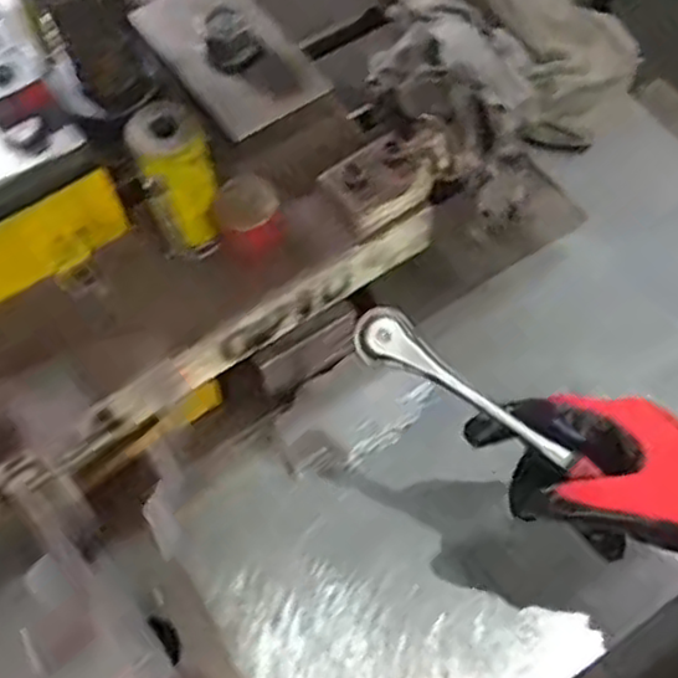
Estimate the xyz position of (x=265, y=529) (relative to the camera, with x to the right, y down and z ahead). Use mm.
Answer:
(-51, 132, 585)

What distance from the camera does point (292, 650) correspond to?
1.813ft

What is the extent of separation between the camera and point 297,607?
567 millimetres

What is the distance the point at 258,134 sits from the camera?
55.9 centimetres

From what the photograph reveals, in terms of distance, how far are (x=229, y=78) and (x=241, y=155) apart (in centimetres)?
5.7

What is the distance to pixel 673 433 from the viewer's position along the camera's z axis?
432 mm

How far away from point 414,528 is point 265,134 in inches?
11.42

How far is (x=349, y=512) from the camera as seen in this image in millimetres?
593

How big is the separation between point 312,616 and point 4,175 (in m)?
0.341

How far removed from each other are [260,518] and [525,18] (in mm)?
499

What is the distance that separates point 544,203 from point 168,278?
13.37 inches

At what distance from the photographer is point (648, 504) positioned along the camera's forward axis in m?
0.412

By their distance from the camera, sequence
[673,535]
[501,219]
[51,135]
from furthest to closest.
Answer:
[501,219] > [51,135] > [673,535]

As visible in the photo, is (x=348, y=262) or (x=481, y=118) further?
(x=481, y=118)

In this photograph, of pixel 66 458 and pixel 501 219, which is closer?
pixel 66 458

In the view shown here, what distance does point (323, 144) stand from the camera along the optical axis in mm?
569

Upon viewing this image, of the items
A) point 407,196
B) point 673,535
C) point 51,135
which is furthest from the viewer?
point 407,196

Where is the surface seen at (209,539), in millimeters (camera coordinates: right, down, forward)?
(-89, 137, 578)

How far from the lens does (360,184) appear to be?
0.513 metres

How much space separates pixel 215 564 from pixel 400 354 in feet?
0.769

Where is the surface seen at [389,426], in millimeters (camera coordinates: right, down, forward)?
(36, 62, 602)

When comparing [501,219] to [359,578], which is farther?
[501,219]

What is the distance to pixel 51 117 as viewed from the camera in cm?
48.0
